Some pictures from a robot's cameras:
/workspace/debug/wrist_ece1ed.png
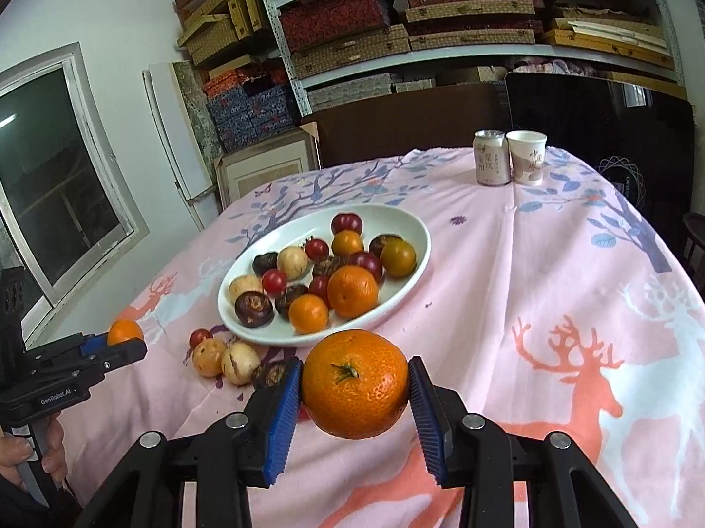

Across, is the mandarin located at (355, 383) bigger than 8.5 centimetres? No.
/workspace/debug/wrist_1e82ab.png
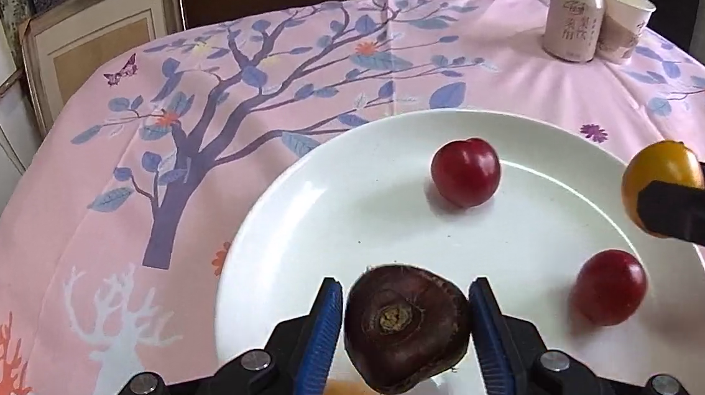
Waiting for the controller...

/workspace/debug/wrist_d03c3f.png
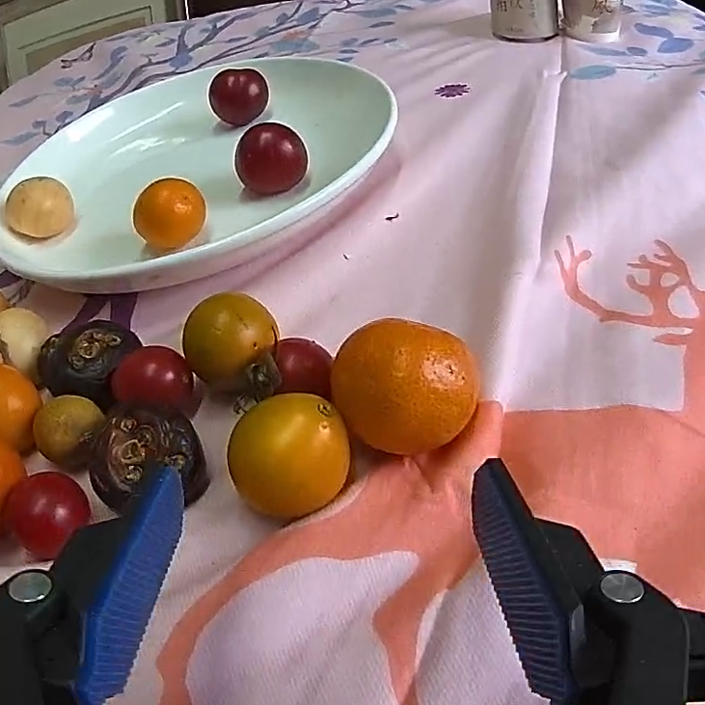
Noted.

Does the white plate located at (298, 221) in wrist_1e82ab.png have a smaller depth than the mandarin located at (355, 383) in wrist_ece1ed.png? No.
